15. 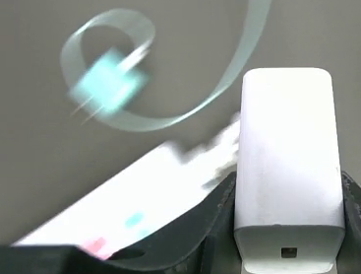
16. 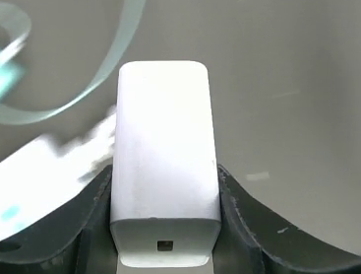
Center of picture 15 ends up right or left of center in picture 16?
left
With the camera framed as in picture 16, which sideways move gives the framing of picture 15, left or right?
left
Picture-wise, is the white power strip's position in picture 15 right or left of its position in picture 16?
right
